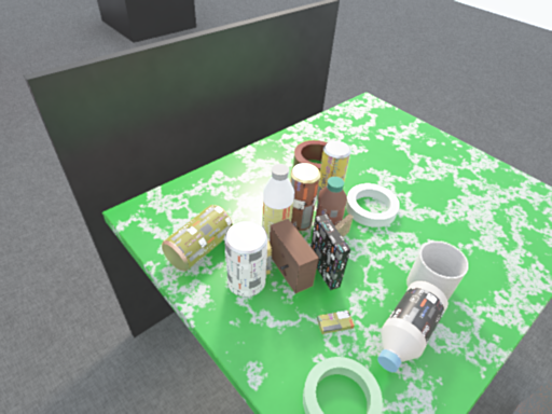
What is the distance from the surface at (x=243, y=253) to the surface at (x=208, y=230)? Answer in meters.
0.133 meters
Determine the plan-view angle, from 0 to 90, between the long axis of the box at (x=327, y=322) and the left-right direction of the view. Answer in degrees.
12°
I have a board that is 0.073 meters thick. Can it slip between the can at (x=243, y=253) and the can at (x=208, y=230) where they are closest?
No
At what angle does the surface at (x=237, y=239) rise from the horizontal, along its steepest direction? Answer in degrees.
0°
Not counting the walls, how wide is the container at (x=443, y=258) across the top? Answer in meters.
0.074 meters
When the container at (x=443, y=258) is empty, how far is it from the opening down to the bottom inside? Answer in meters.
0.074 meters
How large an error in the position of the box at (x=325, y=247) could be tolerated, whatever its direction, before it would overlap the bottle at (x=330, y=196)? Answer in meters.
0.049 meters
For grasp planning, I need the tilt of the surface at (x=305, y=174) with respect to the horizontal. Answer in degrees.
1°
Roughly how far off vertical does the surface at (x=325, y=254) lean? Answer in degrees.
0°
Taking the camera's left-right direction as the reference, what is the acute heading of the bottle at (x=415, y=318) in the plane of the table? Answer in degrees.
52°
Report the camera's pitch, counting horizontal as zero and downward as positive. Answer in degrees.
44°
